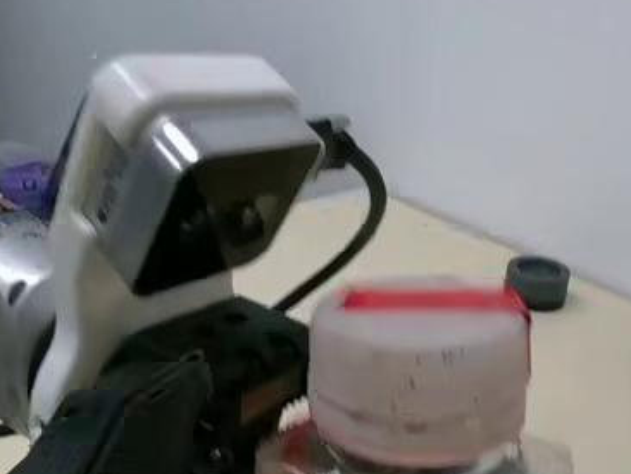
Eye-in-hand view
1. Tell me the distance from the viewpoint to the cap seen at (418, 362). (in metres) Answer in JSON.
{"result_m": 0.096}
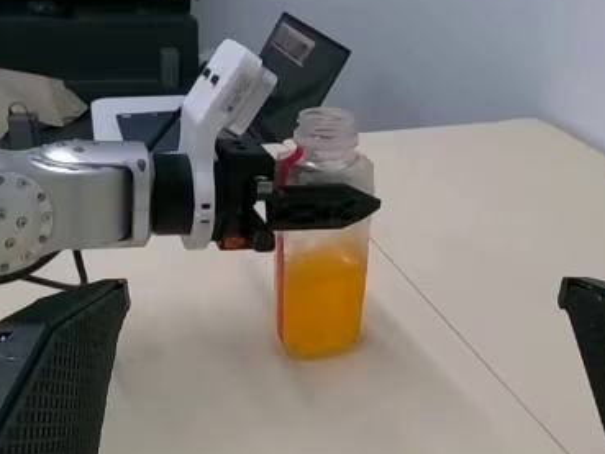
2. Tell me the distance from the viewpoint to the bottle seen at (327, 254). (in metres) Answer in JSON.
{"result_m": 0.391}
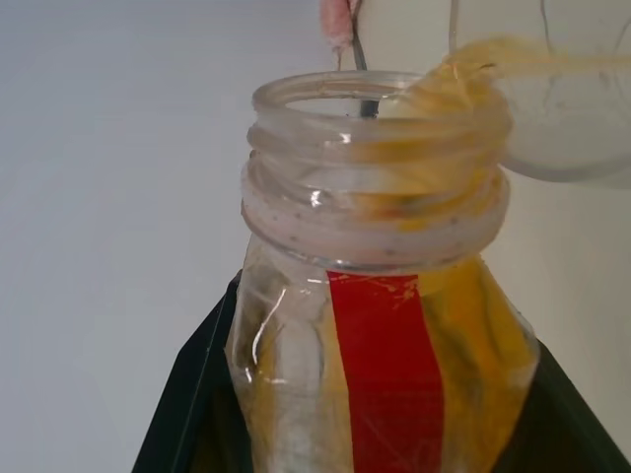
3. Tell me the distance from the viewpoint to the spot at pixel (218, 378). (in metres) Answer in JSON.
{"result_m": 0.063}
